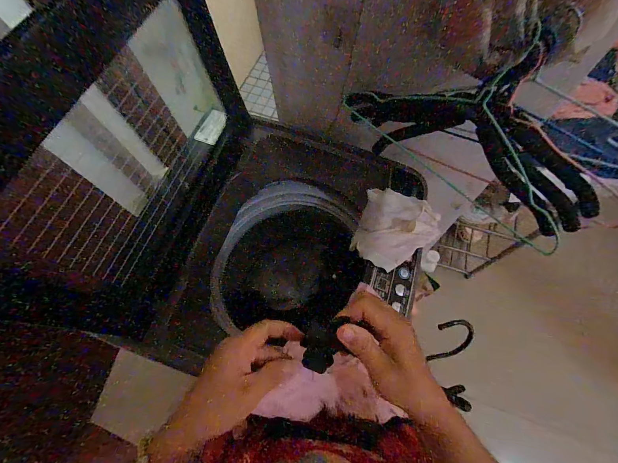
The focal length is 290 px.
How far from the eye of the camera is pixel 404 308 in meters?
0.489

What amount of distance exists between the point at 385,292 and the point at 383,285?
11mm

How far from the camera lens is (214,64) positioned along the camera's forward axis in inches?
18.27

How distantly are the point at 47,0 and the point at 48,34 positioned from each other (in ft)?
0.084

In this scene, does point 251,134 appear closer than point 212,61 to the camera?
No

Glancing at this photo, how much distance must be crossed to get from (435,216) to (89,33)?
0.566m

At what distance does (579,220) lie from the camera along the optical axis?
0.426m

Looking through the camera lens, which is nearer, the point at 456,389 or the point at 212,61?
the point at 456,389

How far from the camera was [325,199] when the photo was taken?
2.022ft

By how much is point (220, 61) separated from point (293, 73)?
0.418 feet

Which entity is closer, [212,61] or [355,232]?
[212,61]

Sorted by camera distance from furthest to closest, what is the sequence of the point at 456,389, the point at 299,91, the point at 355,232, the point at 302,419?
the point at 355,232, the point at 299,91, the point at 456,389, the point at 302,419

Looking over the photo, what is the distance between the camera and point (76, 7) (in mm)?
270

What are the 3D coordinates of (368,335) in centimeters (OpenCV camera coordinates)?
(5.3, 9.3, 25.8)

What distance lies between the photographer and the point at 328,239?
0.626 metres

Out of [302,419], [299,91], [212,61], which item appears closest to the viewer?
[302,419]

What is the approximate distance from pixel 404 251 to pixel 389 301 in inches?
3.58

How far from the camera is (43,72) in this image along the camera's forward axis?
0.266 metres

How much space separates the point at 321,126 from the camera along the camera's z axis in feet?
1.859

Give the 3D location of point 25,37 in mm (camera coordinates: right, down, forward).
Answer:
(-239, -164, 244)

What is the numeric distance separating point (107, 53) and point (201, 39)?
0.511 feet

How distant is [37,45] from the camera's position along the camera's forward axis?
255 millimetres

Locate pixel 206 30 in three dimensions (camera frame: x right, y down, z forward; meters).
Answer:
(-0.152, -0.299, 0.430)
